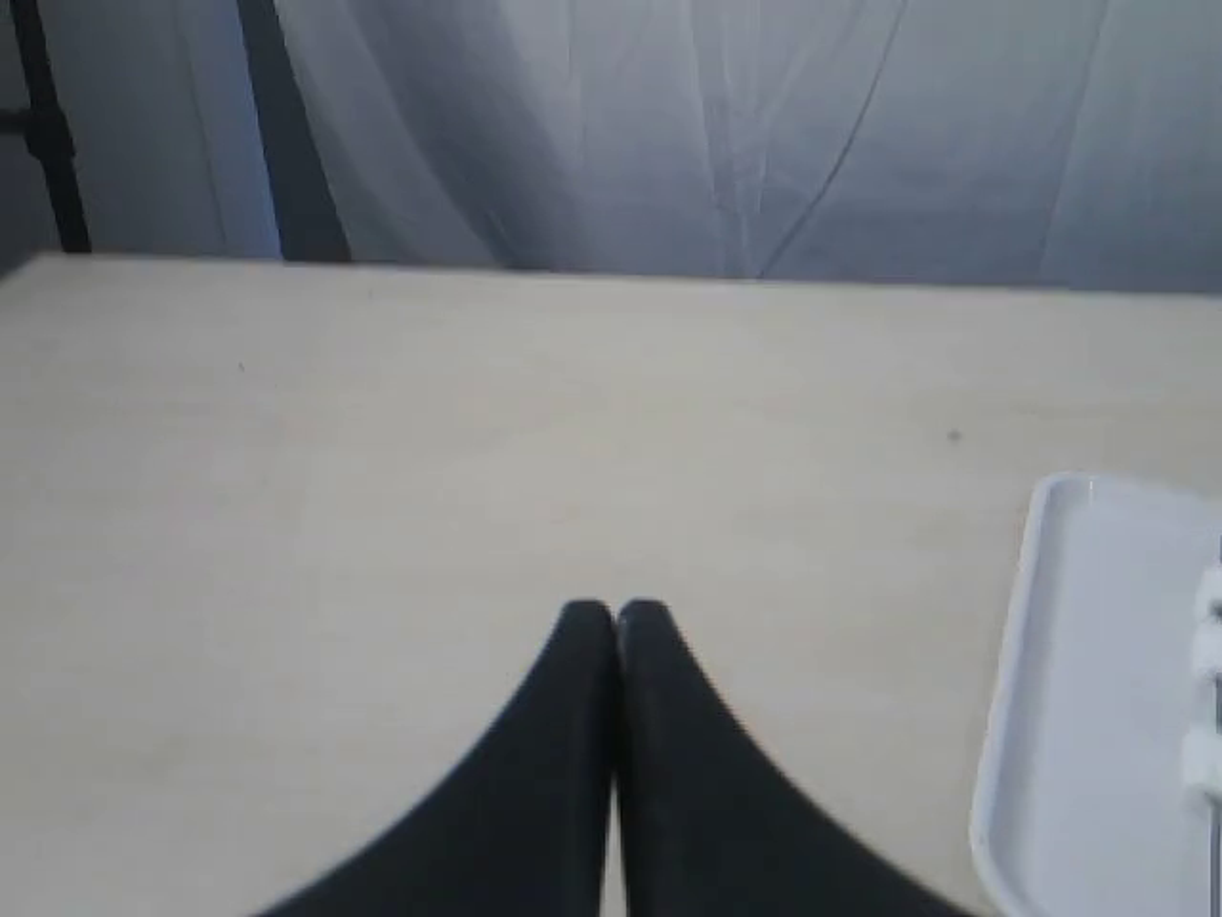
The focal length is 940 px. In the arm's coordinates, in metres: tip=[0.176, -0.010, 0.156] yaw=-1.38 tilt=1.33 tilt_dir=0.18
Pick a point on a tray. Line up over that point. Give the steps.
Tray: at (1089, 830)
Spot straight below the gripper: below the picture
Error right in the picture ≈ 0.164 m
Error up in the picture ≈ 0.101 m
Picture right, in the arm's axes = (cos(yaw), sin(yaw)) = (cos(-1.38), sin(-1.38)) = (0.190, -0.982)
Picture up, in the arm's axes = (-sin(yaw), cos(yaw)) = (0.982, 0.190)
Move = error right × picture right + error up × picture up = 0.164 × (0.190, -0.982) + 0.101 × (0.982, 0.190) = (0.130, -0.142) m
Target = tip + move = (0.176, -0.010) + (0.130, -0.142) = (0.306, -0.152) m
Length of the move = √(0.130² + (-0.142)²) = 0.193 m
Lined up to begin with (within 0.02 m)? 0.193 ≥ 0.02, so no
